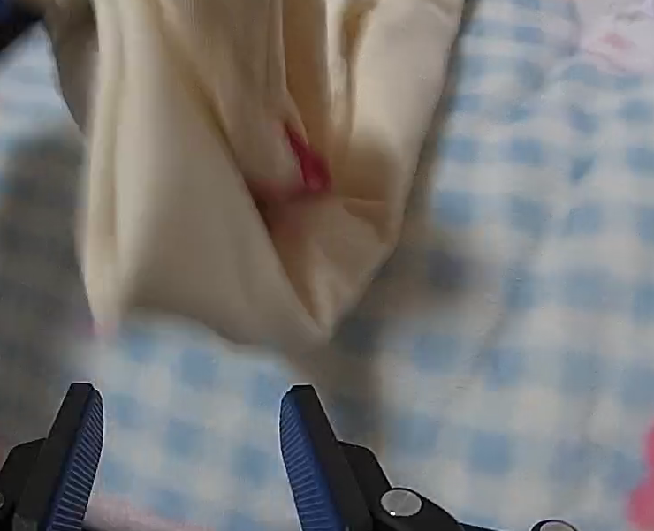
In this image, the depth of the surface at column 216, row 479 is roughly 7.8 inches.
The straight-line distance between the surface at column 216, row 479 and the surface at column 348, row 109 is 6.1 inches.
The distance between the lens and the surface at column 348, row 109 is 8.2 inches.
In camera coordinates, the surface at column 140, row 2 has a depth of 4.5 inches.
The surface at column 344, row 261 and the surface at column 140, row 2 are 4.2 inches apart.
